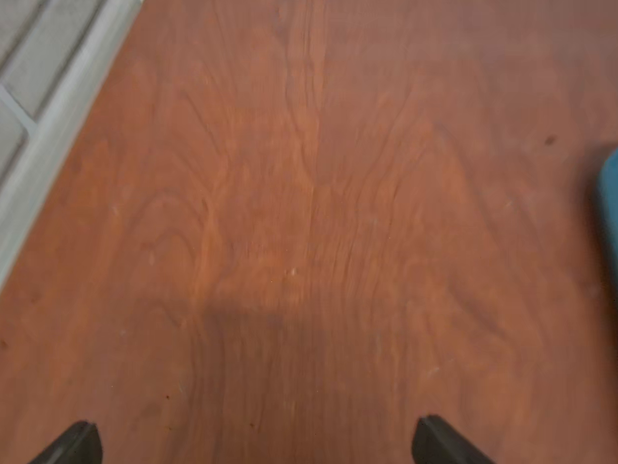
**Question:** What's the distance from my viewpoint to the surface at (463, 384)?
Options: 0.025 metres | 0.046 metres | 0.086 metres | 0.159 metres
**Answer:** 0.159 metres

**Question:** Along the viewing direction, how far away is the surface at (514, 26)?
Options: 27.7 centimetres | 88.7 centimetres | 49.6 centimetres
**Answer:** 27.7 centimetres

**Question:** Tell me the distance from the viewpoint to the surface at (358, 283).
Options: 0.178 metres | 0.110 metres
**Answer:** 0.178 metres

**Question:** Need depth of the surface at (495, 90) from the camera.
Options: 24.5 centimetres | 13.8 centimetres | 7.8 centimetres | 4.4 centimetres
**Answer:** 24.5 centimetres

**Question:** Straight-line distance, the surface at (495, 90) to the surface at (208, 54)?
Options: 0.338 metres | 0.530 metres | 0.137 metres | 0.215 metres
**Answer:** 0.215 metres

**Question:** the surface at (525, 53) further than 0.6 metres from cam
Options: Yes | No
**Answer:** No

